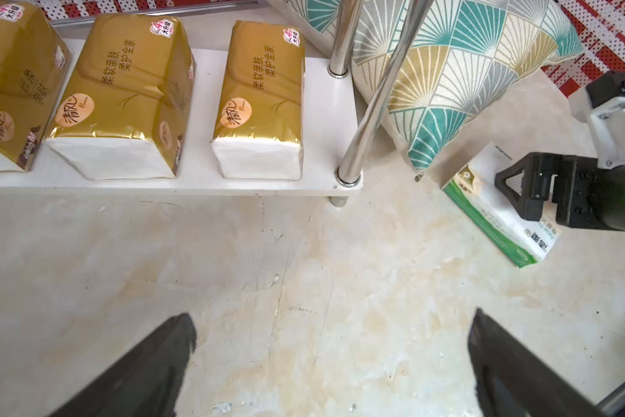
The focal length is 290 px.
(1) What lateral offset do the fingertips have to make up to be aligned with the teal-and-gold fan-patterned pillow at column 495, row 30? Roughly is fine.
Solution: right 8 inches
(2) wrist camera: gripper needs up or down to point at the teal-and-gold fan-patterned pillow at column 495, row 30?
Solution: up
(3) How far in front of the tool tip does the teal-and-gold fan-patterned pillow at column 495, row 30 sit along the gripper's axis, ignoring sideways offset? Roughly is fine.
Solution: approximately 13 inches
